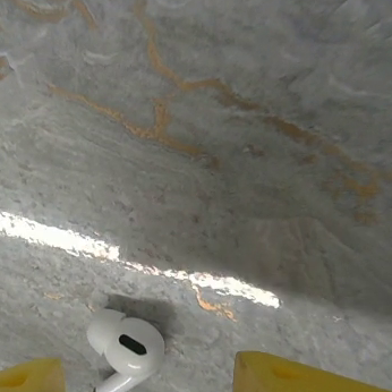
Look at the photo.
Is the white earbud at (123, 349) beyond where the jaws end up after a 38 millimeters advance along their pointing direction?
no

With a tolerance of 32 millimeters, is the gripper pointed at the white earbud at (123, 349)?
yes

